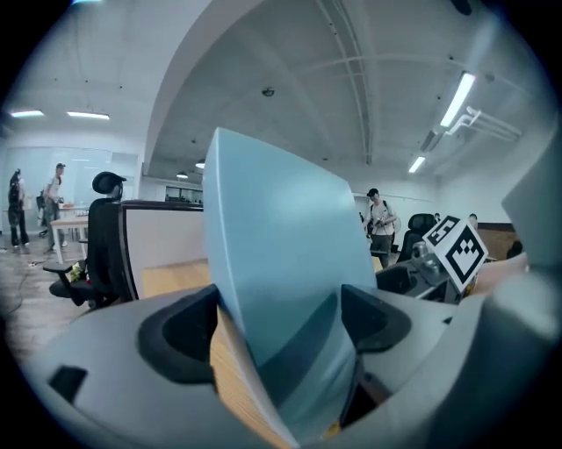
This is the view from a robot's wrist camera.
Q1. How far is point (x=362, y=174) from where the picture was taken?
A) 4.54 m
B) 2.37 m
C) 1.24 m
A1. A) 4.54 m

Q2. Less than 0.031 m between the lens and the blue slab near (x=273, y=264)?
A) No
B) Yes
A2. A) No

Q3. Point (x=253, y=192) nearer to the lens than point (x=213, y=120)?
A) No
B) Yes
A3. B) Yes

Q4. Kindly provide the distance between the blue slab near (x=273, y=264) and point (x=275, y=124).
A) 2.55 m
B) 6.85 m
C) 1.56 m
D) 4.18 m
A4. D) 4.18 m

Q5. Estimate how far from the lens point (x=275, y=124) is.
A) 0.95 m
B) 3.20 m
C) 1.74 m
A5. B) 3.20 m

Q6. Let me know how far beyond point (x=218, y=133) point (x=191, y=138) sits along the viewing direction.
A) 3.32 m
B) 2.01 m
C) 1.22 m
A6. A) 3.32 m

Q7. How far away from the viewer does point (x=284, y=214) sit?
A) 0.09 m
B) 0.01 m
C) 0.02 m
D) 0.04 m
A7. A) 0.09 m

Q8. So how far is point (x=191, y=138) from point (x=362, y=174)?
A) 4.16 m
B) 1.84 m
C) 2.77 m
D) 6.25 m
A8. D) 6.25 m

